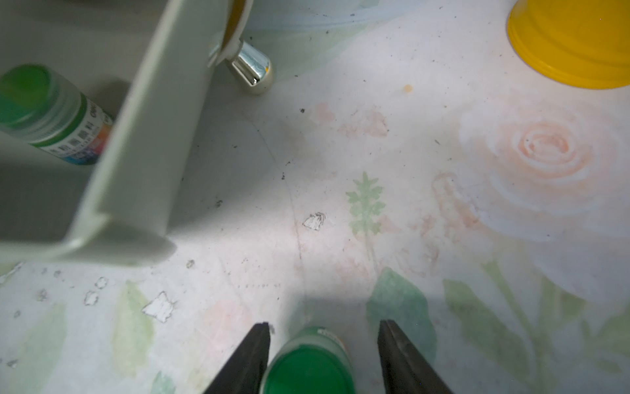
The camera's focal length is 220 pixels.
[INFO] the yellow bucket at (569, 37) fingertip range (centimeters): 20.7
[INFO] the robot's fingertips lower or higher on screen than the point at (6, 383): higher
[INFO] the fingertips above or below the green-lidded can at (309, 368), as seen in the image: above
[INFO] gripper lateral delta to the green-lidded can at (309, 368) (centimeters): 0.3 to the left
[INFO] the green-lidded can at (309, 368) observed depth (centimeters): 7.5
